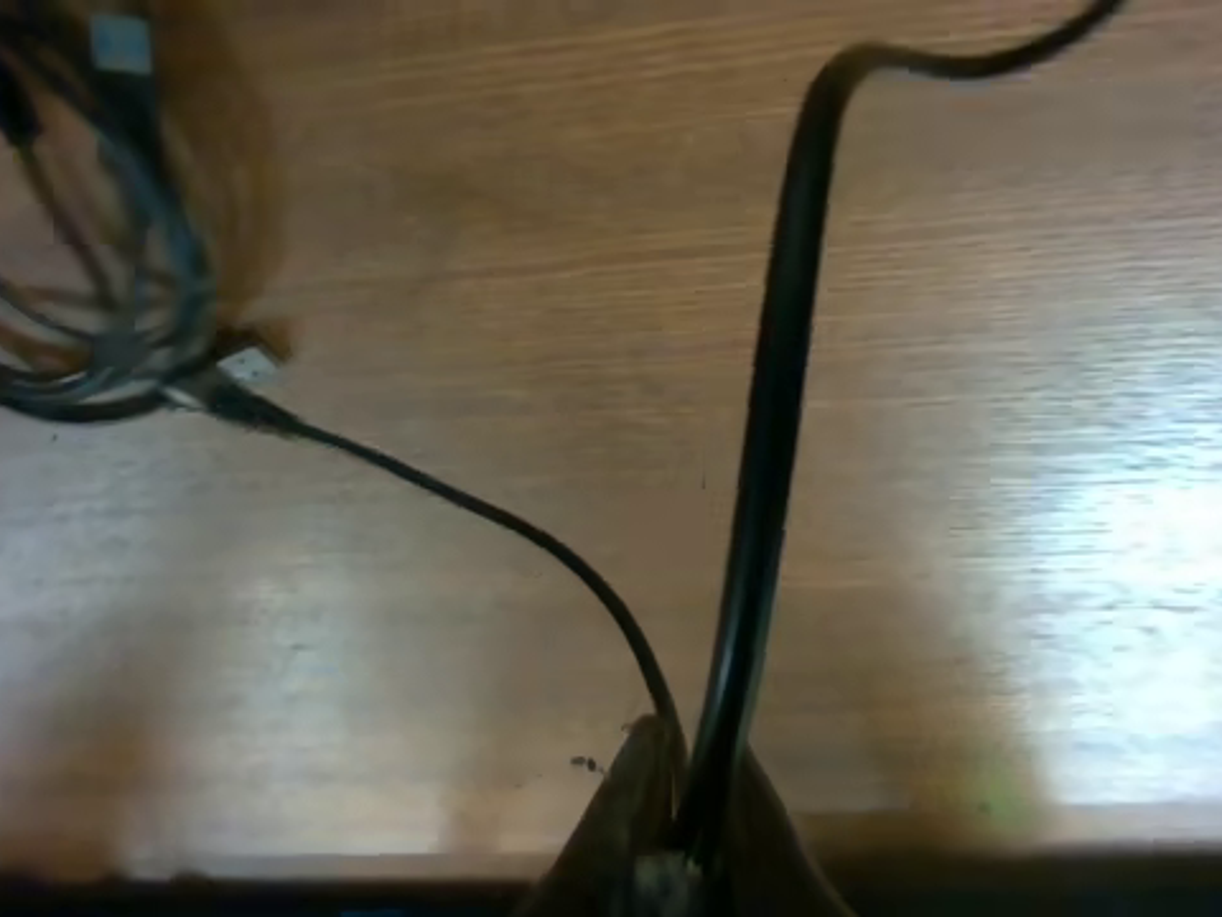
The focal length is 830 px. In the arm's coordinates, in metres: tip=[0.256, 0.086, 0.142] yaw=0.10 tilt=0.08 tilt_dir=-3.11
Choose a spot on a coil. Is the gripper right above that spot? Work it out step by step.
Coil: pixel (70, 281)
Spot straight below the gripper: (744, 358)
Gap right in the image ~ -0.200 m
Gap up in the image ~ 0.017 m
Image right, in the arm's axes = (cos(yaw), sin(yaw)) = (cos(0.10), sin(0.10)) = (0.995, 0.100)
Image up, in the arm's axes = (-sin(yaw), cos(yaw)) = (-0.100, 0.995)
Move = gap right * image right + gap up * image up = -0.200 * (0.995, 0.100) + 0.017 * (-0.100, 0.995) = (-0.201, -0.003) m
Goal = tip + move = (0.256, 0.086) + (-0.201, -0.003) = (0.055, 0.083) m
Distance to move = sqrt((-0.201)**2 + (-0.003)**2) = 0.201 m
Lined up (within 0.02 m)? 0.201 >= 0.02, so no
